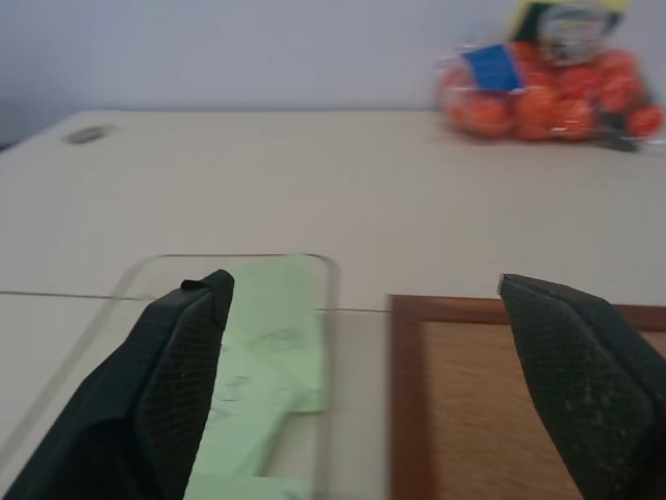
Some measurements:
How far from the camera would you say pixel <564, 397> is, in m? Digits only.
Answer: 0.074
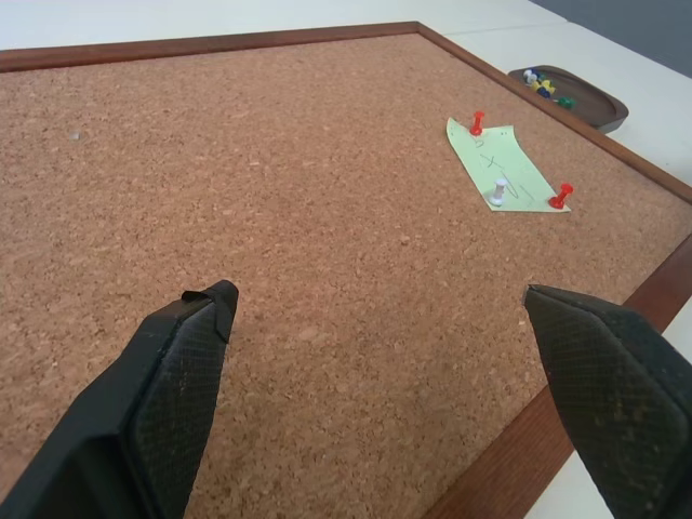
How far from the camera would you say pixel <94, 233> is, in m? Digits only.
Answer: 0.152
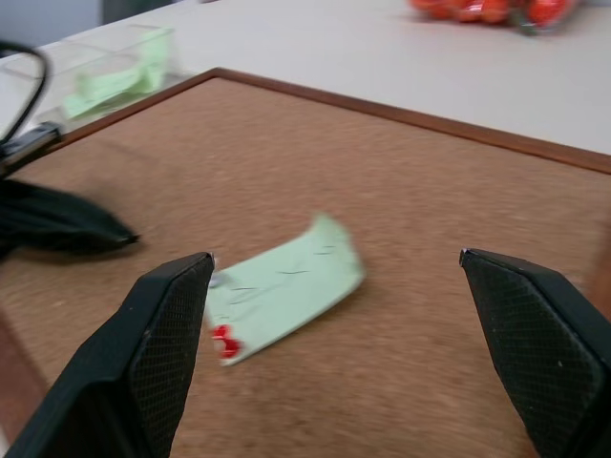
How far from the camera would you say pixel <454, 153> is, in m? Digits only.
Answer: 0.245
